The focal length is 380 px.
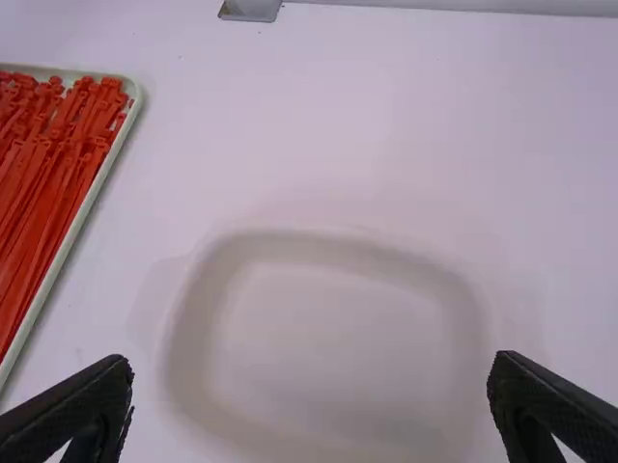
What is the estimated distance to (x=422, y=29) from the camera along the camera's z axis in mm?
354

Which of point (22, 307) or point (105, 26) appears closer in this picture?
point (22, 307)

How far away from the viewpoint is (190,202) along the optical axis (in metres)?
0.308

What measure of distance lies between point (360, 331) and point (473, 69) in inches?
9.73

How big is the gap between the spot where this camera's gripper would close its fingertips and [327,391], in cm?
15.6

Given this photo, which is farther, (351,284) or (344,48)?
(344,48)

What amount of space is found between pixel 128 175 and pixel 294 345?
208 mm

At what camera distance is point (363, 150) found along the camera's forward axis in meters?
0.308

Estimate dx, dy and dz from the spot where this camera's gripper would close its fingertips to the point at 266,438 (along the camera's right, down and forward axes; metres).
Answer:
(-0.027, 0.085, 0.128)

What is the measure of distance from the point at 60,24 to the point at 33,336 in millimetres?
353

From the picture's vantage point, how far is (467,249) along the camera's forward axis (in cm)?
26.5

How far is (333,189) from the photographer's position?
29.7 centimetres

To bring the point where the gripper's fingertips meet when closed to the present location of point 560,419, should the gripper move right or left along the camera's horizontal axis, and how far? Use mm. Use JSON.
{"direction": "right", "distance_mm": 45}

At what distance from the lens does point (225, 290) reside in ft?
0.873

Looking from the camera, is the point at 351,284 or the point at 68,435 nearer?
the point at 68,435

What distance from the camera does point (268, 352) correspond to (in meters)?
0.251

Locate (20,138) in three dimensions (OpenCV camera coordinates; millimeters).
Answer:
(-265, -89, 343)

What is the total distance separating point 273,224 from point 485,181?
0.163m

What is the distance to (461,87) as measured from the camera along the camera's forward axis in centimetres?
32.1

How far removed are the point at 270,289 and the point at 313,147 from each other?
0.125 m

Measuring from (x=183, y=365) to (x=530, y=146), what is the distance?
297 mm

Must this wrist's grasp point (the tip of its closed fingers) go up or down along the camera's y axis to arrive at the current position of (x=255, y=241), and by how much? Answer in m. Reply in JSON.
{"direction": "up", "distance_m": 0.031}

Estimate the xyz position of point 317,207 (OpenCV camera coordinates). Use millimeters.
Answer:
(5, -22, 292)

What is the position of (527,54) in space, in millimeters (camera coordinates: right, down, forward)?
(190, -159, 327)

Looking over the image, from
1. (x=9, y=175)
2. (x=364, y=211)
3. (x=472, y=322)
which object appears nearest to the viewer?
(x=472, y=322)

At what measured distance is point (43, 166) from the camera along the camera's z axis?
323 mm

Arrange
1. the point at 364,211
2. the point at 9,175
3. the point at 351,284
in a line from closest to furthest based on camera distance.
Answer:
the point at 351,284 < the point at 364,211 < the point at 9,175
